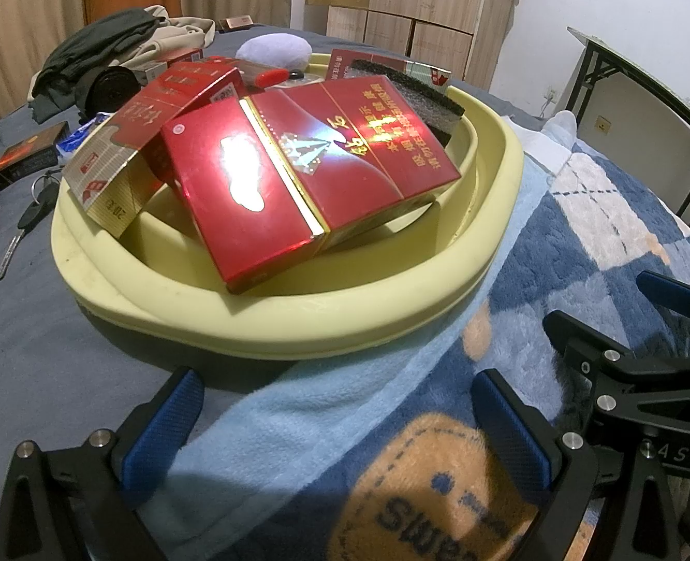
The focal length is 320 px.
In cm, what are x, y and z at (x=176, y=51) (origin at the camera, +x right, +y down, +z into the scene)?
(-23.2, -32.0, 30.9)

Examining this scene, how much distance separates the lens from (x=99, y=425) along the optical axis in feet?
0.26

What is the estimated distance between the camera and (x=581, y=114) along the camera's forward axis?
1.30 metres

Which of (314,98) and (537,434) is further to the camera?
(314,98)

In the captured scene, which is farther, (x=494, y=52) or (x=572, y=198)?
(x=494, y=52)

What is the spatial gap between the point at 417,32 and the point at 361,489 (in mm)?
1929

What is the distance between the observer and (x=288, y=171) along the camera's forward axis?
0.08 metres

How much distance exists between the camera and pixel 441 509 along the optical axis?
76mm

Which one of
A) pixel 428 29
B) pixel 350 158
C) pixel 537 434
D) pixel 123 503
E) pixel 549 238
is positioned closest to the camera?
pixel 123 503

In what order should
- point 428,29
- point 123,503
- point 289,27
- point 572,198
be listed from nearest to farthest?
point 123,503 → point 572,198 → point 428,29 → point 289,27

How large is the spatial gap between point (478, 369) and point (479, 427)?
2.2cm

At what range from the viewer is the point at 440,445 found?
8.9 centimetres

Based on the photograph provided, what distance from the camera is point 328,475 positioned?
80 millimetres

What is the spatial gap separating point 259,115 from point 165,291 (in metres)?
0.06

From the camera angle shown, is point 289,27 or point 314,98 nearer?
point 314,98

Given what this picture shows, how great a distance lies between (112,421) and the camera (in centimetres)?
8.1

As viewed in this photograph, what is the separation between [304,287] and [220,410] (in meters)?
0.05

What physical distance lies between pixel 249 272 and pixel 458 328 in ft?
0.21

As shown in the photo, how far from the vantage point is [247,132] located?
0.08 m

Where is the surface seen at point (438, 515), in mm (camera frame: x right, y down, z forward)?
(29, 71, 74)

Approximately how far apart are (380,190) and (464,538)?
0.360 feet

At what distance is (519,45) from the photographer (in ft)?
4.30

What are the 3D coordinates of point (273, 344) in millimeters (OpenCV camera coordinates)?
(-18, 16, 76)
